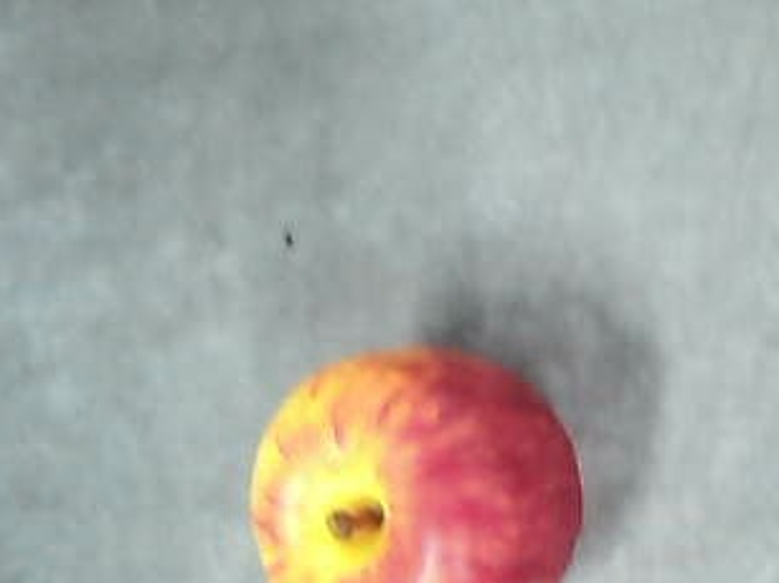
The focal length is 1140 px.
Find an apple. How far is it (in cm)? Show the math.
Location: (414, 487)
Endpoints: (269, 582), (552, 412)
Size in the image = √((552 − 269)² + (582 − 412)²) = 330 px
Real size ≈ 7.5 cm
Distance from the camera = focal length × real size ÷ size in the image = 1140 × 7.5 ÷ 330 = 25.9 cm
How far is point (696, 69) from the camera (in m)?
0.29
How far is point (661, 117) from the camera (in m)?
0.29
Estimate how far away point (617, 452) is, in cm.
29.2
